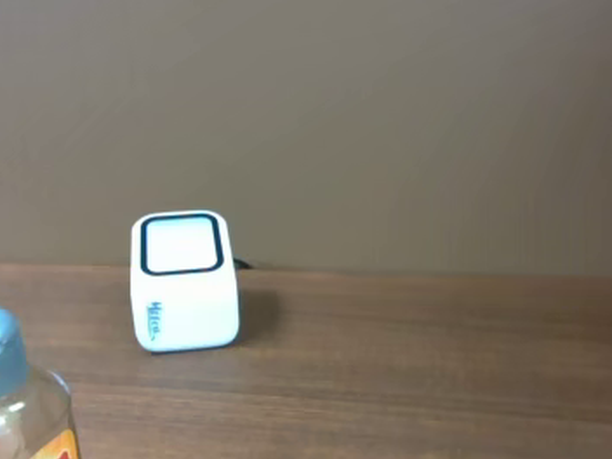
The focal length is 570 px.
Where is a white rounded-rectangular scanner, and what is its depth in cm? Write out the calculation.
Location: (181, 259)
Edges: (131, 284), (235, 277)
Span in the image = √((235 − 131)² + (284 − 277)²) = 104 px
Physical span ≈ 8.8 cm
Depth = focal length × physical span ÷ span in the image = 570 × 8.8 ÷ 104 = 48.2 cm
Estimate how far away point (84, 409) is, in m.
0.42
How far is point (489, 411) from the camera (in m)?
0.41
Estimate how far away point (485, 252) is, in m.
0.61
